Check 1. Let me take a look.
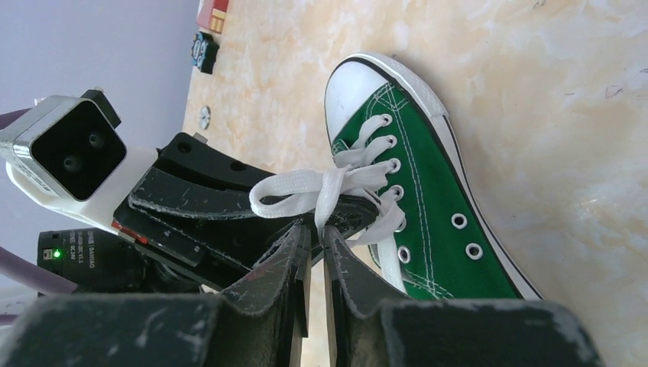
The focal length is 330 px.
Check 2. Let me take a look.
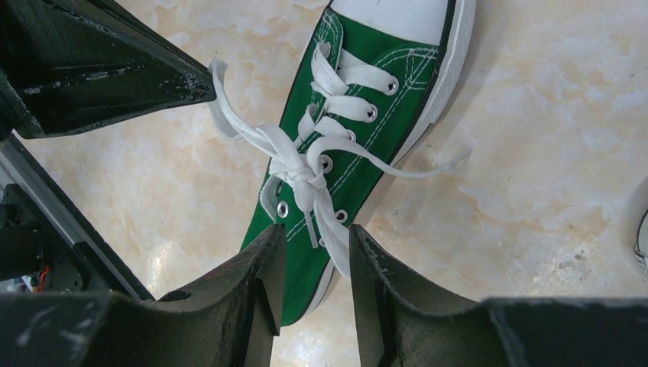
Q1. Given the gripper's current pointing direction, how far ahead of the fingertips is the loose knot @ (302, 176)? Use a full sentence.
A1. Looking down the gripper's axis, the fingertips are behind the loose knot @ (302, 176) by 2.6 centimetres.

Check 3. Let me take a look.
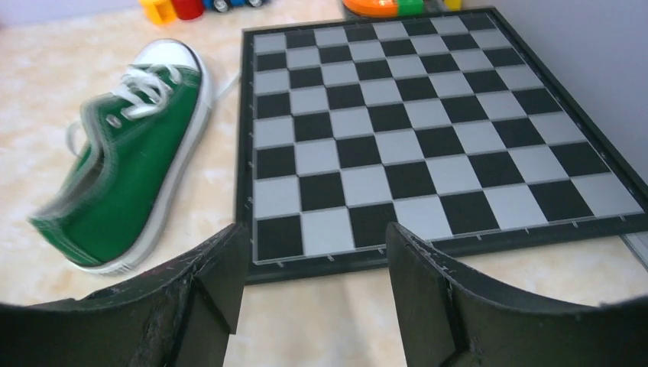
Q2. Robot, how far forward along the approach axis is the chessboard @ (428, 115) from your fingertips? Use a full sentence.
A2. The forward distance from the fingertips along the gripper's pointing direction to the chessboard @ (428, 115) is 16.6 centimetres.

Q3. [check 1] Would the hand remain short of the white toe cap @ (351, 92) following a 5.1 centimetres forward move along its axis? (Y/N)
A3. Y

